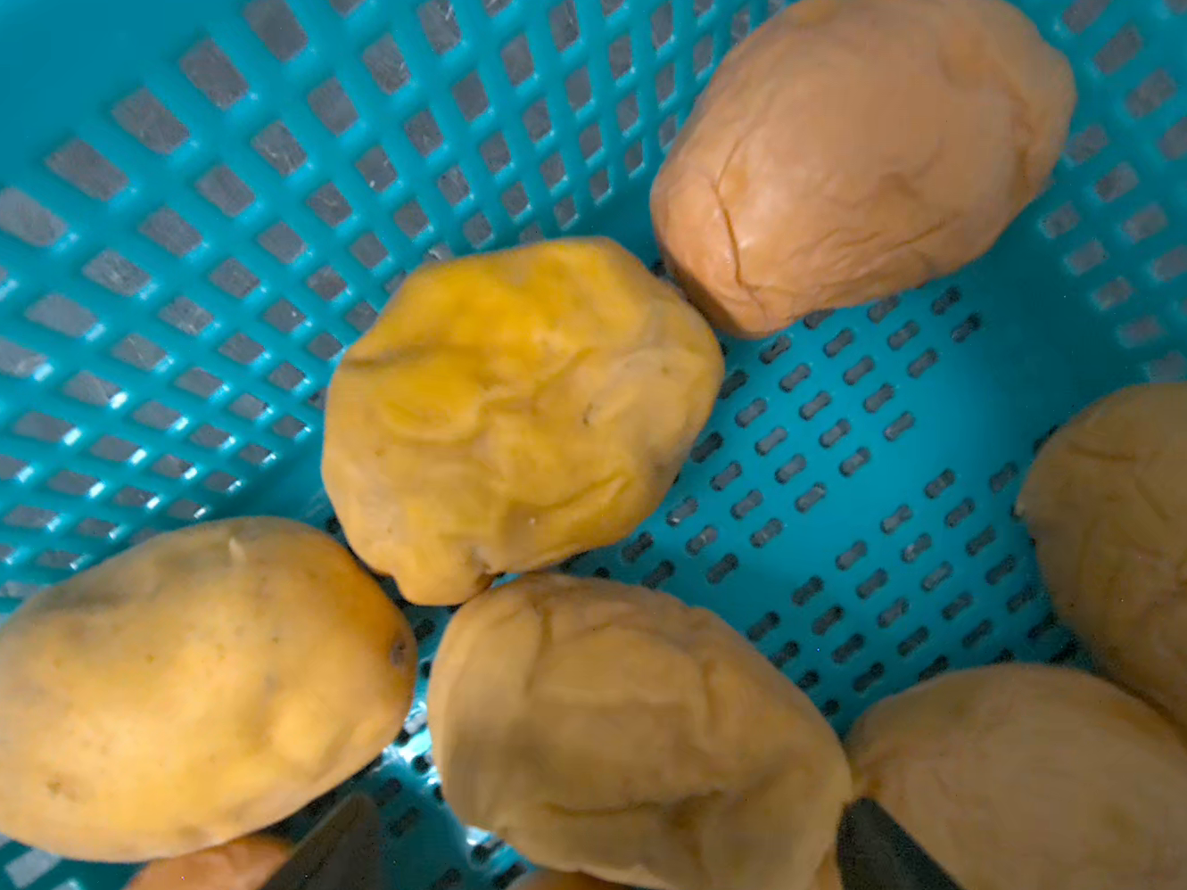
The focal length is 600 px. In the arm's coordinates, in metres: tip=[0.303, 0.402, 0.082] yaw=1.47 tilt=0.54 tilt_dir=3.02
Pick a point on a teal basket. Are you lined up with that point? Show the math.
Teal basket: pixel (136, 162)
Spot straight below the gripper: (622, 803)
Gap right in the picture ~ -0.069 m
Gap up in the picture ~ 0.090 m
Picture right, in the arm's axes = (cos(yaw), sin(yaw)) = (cos(1.47), sin(1.47)) = (0.101, 0.995)
Picture up, in the arm's axes = (-sin(yaw), cos(yaw)) = (-0.995, 0.101)
Move = gap right * picture right + gap up * picture up = -0.069 * (0.101, 0.995) + 0.090 * (-0.995, 0.101) = (-0.097, -0.060) m
Goal = tip + move = (0.303, 0.402) + (-0.097, -0.060) = (0.206, 0.342) m
Length of the move = sqrt((-0.097)**2 + (-0.060)**2) = 0.114 m
Lined up (within 0.02 m)? 0.114 >= 0.02, so no
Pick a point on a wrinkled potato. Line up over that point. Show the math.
Wrinkled potato: pixel (189, 687)
Spot straight below the gripper: (622, 803)
Gap right in the picture ~ -0.077 m
Gap up in the picture ~ 0.017 m
Picture right, in the arm's axes = (cos(yaw), sin(yaw)) = (cos(1.47), sin(1.47)) = (0.101, 0.995)
Picture up, in the arm's axes = (-sin(yaw), cos(yaw)) = (-0.995, 0.101)
Move = gap right * picture right + gap up * picture up = -0.077 * (0.101, 0.995) + 0.017 * (-0.995, 0.101) = (-0.025, -0.075) m
Goal = tip + move = (0.303, 0.402) + (-0.025, -0.075) = (0.278, 0.327) m
Length of the move = sqrt((-0.025)**2 + (-0.075)**2) = 0.079 m
Lined up to begin with (within 0.02 m)? 0.079 >= 0.02, so no
